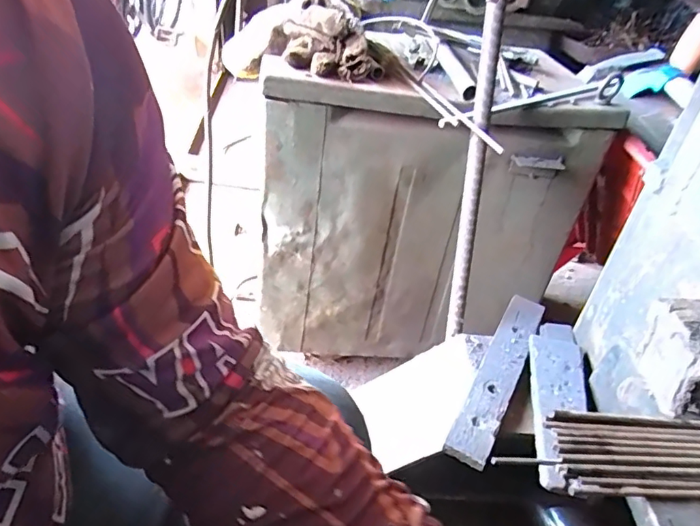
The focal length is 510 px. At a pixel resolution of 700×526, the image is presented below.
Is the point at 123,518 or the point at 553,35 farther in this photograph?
the point at 553,35

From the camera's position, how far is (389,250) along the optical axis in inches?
31.11

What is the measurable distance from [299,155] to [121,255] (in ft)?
1.644

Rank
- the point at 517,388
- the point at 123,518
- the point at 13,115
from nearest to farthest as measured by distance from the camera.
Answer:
1. the point at 13,115
2. the point at 123,518
3. the point at 517,388

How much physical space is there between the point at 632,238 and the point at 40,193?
23.52 inches

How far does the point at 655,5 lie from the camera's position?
7.570 feet

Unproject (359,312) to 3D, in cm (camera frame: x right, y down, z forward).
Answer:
(1.6, 8.3, 86.8)

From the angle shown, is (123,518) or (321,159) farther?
(321,159)

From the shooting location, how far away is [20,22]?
0.172 meters

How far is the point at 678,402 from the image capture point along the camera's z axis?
1.424ft

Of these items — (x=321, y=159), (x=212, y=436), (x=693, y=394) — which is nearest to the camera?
(x=212, y=436)

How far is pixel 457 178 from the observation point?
0.710m

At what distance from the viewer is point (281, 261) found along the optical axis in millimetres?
795

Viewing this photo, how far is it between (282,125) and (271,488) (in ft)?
1.649

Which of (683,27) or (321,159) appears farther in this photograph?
(683,27)

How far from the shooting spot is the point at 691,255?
48.5cm

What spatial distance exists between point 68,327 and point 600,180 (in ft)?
2.793

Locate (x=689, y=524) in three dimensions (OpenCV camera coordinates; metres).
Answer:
(0.234, 0.180, 0.354)

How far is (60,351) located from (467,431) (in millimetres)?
445

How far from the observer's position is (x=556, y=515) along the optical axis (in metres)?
0.704

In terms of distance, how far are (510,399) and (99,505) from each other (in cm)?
44.6

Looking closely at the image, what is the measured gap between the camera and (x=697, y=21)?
6.596 ft

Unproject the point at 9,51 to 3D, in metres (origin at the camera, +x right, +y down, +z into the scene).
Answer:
(-0.113, -0.070, 0.170)
